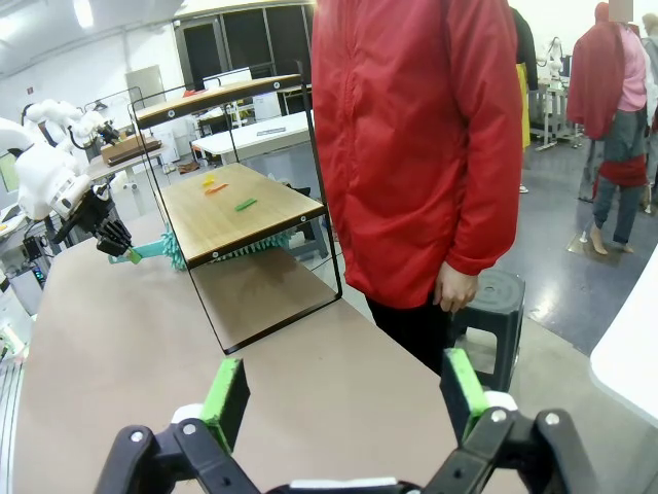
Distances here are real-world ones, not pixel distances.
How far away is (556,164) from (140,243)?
3650 millimetres

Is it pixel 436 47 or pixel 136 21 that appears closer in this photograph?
pixel 436 47

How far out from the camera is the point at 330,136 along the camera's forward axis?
621 millimetres

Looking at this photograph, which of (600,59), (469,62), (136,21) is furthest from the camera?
(136,21)

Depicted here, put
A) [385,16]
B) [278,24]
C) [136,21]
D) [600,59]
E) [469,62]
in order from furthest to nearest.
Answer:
[278,24] → [136,21] → [600,59] → [385,16] → [469,62]

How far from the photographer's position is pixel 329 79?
1.909ft

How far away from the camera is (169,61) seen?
17.695ft

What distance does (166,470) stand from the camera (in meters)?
0.089

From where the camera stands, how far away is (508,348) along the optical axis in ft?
3.653

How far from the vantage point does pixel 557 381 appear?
1186 millimetres

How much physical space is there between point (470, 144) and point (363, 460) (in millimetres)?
417

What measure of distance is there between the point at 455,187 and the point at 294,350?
0.330 meters

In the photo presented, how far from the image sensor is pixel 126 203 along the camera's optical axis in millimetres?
3195

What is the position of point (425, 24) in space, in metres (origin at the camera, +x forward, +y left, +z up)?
(0.408, -0.125, 0.304)

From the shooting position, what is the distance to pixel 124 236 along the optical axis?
27.94 inches

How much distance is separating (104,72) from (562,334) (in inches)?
261.26

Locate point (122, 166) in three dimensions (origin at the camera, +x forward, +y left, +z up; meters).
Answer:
(2.022, 1.294, 0.564)

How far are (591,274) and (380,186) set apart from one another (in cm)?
177.5

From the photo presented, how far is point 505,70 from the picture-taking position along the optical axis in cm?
39.5

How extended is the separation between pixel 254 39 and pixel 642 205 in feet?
23.653

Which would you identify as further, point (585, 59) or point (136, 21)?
point (136, 21)

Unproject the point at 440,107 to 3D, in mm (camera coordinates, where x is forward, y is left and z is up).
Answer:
(464, -152, 204)

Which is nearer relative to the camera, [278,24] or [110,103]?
[110,103]
